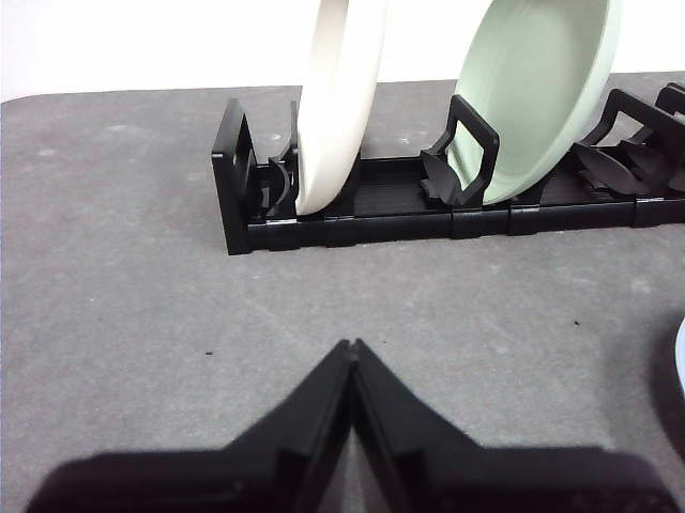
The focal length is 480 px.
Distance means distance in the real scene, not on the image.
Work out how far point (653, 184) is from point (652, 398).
20.2cm

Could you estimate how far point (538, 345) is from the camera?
28.3cm

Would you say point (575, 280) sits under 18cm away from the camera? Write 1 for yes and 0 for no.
0

